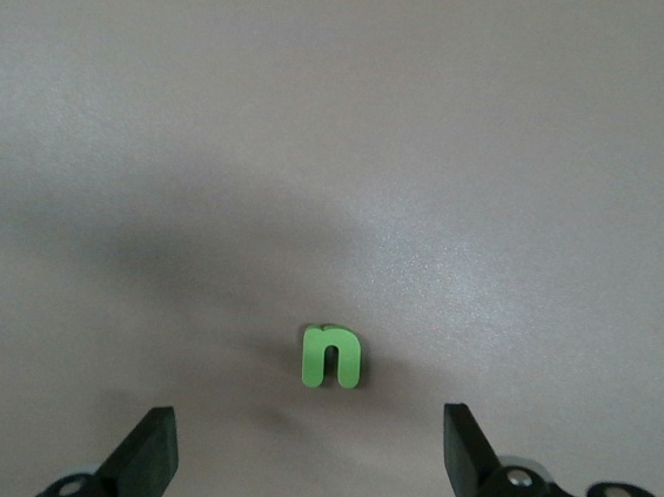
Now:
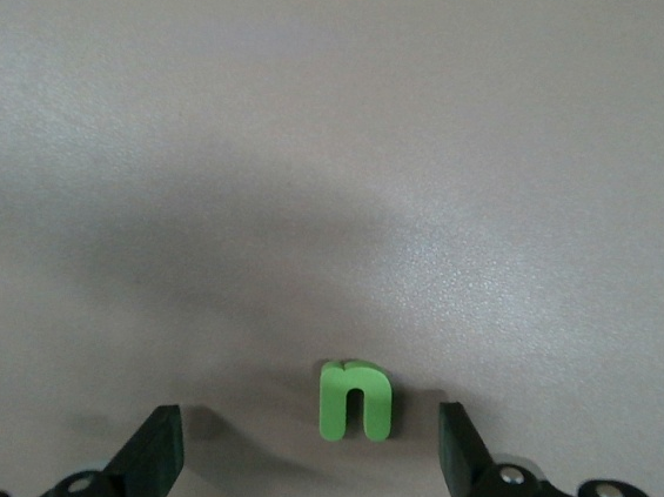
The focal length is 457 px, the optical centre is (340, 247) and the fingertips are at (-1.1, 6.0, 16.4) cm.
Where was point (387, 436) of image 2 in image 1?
[356, 384]
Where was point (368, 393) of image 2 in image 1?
[342, 349]
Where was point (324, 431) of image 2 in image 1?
[306, 379]
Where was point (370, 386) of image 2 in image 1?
[344, 344]
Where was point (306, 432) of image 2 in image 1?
[291, 381]
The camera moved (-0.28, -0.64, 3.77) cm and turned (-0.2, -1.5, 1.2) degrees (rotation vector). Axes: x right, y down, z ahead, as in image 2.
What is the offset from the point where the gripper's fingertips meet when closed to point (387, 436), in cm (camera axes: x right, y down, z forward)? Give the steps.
Match in image 1: (356, 384)
Lens distortion: small
Without the rotation = (356, 384) rotated by (0.2, 1.5, -1.2) degrees = (371, 382)
Shift in y = 382 − 436 = -54 px
Pixels from centre = 382 − 247 = 135 px
Depth = (focal length × move down − pixels from centre × move ahead) ÷ shift = (457 × (-0.64) − 135 × 3.77) ÷ (-54) = (-292.48 − 508.95) ÷ (-54) = -801.43 ÷ (-54) = 14.8 cm
Right of the camera = (x − centre x) × depth ÷ focal length = (387 − 340) × 14.8 ÷ 457 = 1.5 cm
Down from the camera = (y − centre y) × depth ÷ focal length = (436 − 247) × 14.8 ÷ 457 = 6.1 cm
From the fingertips = (right, down, depth) − fingertips = (1.5, 6.1, 14.8) − (-1.1, 6.0, 16.4) = (2.6, 0.1, -1.6) cm
Between the fingers? maybe
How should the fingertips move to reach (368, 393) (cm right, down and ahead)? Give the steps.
Match in image 1: (342, 349)
Lens distortion: small
Without the rotation = (342, 349) rotated by (0.2, 1.5, -1.2) degrees = (356, 347)
Shift in y = 347 − 393 = -46 px
Pixels from centre = 347 − 247 = 100 px
Depth = (focal length × move down − pixels from centre × move ahead) ÷ shift = (457 × (-0.64) − 100 × 3.77) ÷ (-46) = (-292.48 − 377) ÷ (-46) = -669.48 ÷ (-46) = 14.6 cm
Right of the camera = (x − centre x) × depth ÷ focal length = (368 − 340) × 14.6 ÷ 457 = 0.9 cm
Down from the camera = (y − centre y) × depth ÷ focal length = (393 − 247) × 14.6 ÷ 457 = 4.7 cm
From the fingertips = (right, down, depth) − fingertips = (0.9, 4.7, 14.6) − (-1.1, 6.0, 16.4) = (2.0, -1.3, -1.8) cm
Between the fingers? maybe
